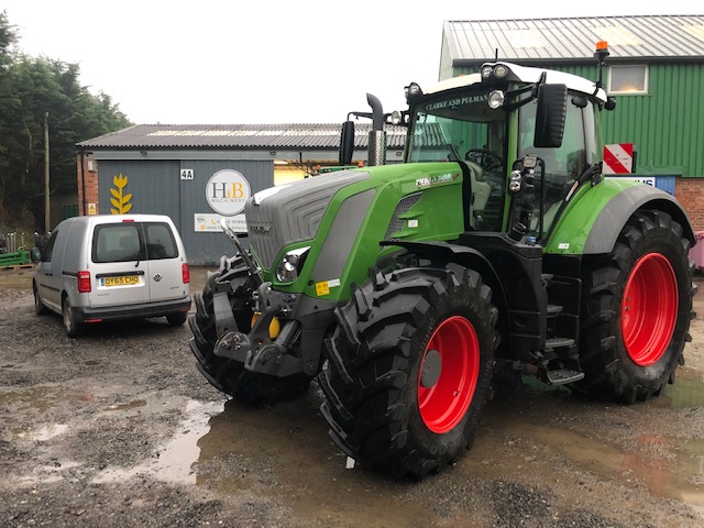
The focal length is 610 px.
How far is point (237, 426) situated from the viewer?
467 cm

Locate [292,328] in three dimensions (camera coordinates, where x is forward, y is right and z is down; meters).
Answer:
(3.92, -0.39, 0.42)

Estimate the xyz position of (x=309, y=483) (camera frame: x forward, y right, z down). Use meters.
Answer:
(3.65, -0.25, 1.32)

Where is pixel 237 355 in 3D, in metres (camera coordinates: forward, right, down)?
(4.03, -0.76, 0.61)

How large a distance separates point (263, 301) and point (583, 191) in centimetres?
289

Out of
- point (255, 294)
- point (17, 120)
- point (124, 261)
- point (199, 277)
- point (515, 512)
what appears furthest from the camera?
point (17, 120)

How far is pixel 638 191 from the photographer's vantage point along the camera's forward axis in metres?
5.15

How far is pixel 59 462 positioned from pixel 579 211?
425cm

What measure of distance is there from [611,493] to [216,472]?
93.6 inches

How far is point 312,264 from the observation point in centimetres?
394

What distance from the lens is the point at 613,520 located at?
10.5ft

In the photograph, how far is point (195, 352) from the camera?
501 cm

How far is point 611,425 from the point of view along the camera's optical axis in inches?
183

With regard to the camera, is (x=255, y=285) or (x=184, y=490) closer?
(x=184, y=490)

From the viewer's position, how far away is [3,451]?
4.19 m

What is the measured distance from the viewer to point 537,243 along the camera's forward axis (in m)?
4.74

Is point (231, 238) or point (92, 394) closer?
point (231, 238)

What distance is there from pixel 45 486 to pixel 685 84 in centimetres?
1594

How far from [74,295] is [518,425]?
19.4 feet

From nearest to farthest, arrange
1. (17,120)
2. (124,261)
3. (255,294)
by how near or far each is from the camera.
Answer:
(255,294) < (124,261) < (17,120)

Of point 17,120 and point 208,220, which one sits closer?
point 208,220

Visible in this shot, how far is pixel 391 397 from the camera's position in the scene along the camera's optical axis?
336 centimetres

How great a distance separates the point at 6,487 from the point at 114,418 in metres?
1.32
